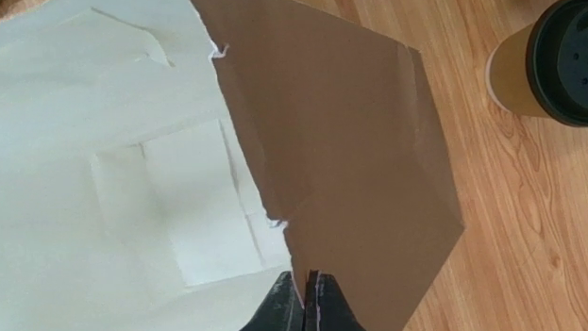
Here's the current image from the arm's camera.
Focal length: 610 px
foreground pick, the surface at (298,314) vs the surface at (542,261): The surface at (298,314)
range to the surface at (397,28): 19 inches
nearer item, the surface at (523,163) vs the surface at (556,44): The surface at (556,44)
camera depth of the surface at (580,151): 20 inches
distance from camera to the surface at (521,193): 20 inches
